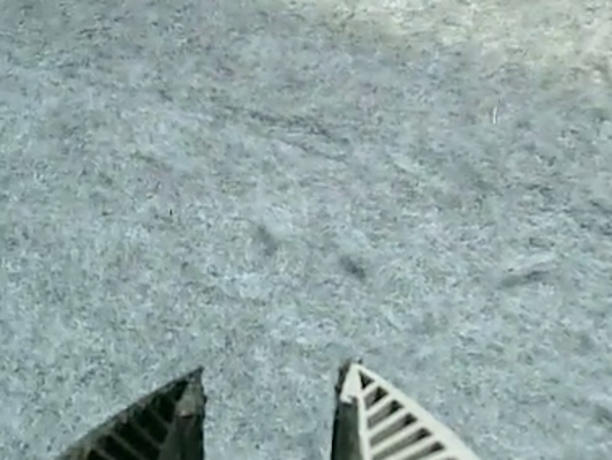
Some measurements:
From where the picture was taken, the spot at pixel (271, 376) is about 7.4in away.
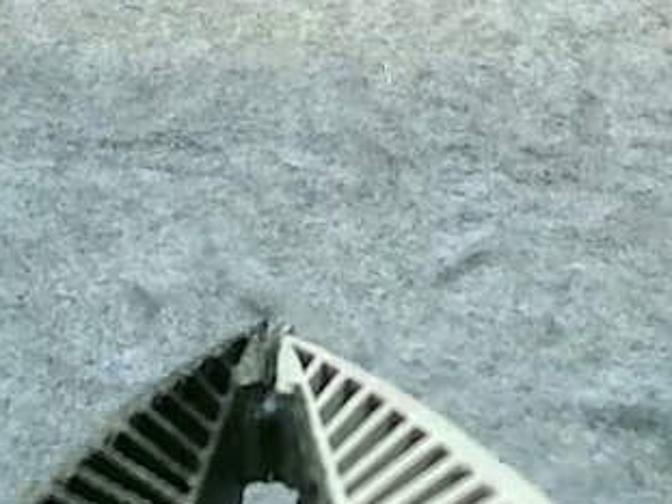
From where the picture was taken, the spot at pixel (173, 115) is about 9.3in away.
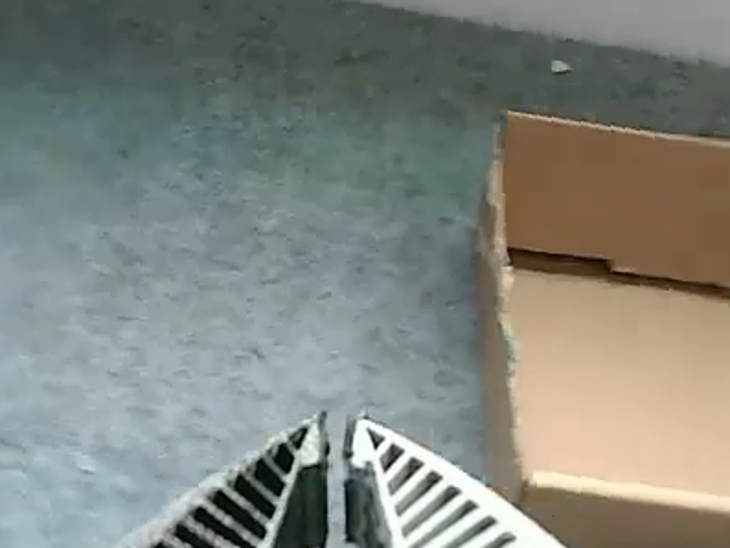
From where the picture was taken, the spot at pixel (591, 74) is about 16.7in away.
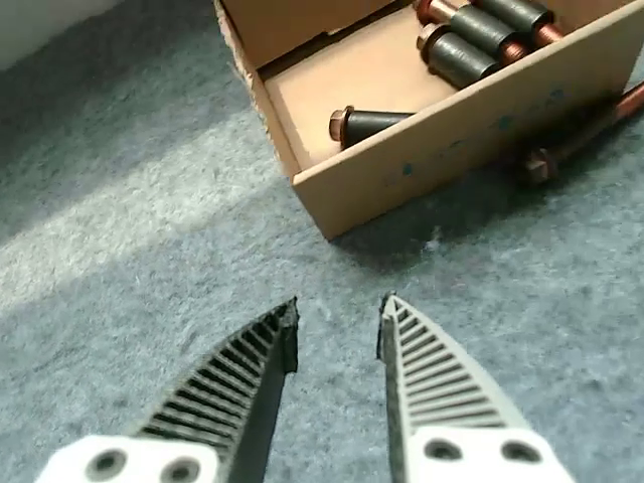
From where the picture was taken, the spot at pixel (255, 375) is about 3.9in away.
